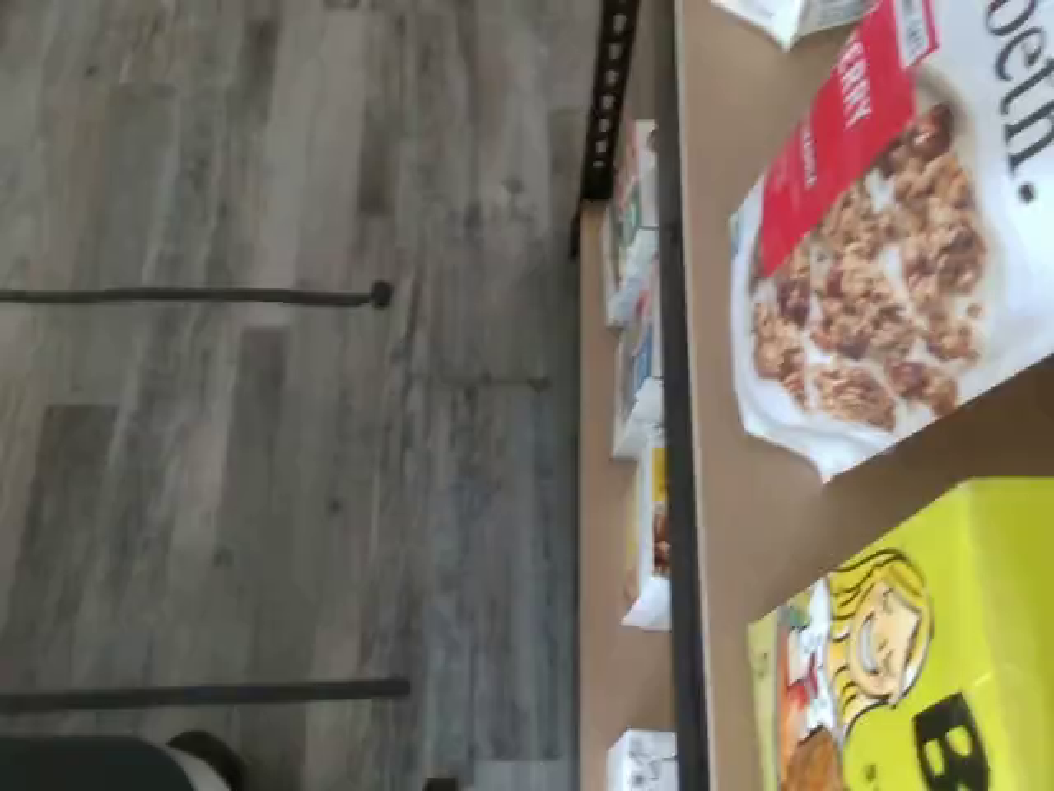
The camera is 34 cm above the shelf.
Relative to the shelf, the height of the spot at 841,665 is 8 cm.
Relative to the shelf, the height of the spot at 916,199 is 12 cm.
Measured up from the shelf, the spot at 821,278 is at 8 cm.
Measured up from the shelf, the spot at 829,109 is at 9 cm.
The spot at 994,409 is 0 cm above the shelf.
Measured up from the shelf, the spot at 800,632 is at 6 cm.
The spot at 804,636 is 6 cm above the shelf.
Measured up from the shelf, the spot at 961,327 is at 11 cm.
